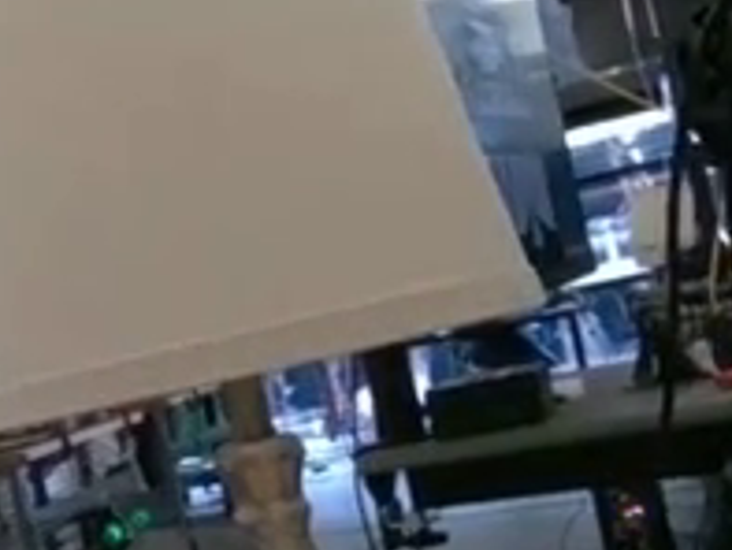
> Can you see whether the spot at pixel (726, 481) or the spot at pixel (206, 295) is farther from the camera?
the spot at pixel (726, 481)
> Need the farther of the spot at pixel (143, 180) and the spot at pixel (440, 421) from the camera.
the spot at pixel (440, 421)
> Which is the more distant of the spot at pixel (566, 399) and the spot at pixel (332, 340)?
the spot at pixel (566, 399)
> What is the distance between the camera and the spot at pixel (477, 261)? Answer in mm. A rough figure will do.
about 464 millimeters
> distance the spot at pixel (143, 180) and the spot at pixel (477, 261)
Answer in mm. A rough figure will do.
about 126 millimeters
